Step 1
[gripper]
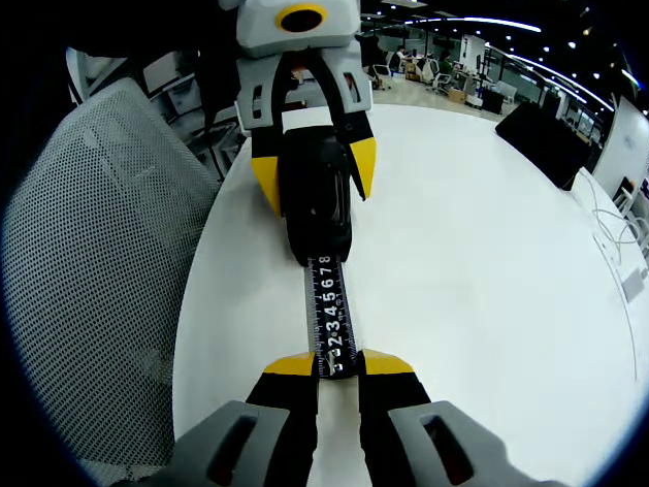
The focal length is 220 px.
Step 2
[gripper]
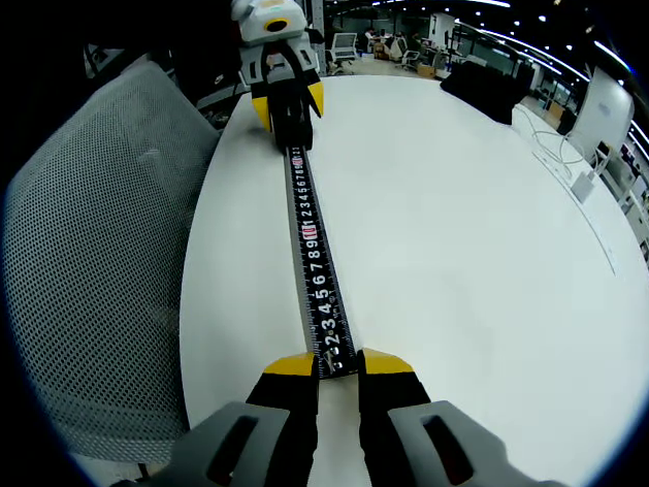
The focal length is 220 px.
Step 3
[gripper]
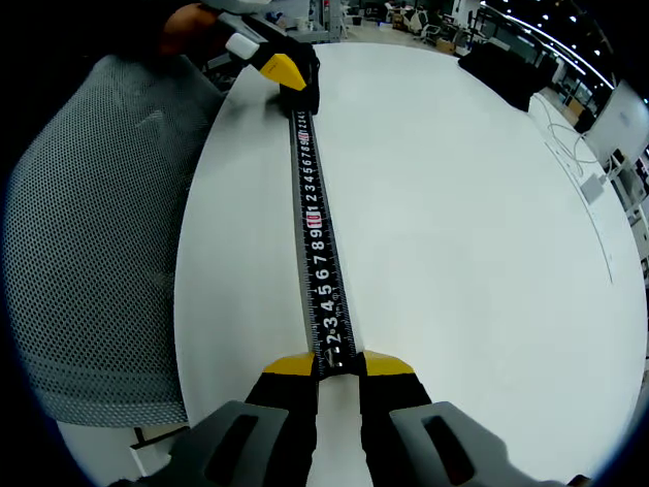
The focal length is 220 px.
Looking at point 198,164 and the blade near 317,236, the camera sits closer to the blade near 317,236.
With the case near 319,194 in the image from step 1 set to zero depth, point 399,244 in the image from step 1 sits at four centimetres.
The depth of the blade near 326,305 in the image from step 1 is thirteen centimetres.
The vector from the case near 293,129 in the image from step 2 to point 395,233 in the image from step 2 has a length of sixteen centimetres.
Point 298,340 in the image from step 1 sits thirteen centimetres from the camera.
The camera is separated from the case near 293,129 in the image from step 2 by twenty-two centimetres.
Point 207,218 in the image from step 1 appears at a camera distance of twenty-one centimetres.
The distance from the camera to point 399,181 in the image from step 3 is eighteen centimetres.
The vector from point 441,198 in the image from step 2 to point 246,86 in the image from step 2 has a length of twenty-seven centimetres.
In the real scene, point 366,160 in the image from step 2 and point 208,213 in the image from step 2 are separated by eighteen centimetres, point to point.
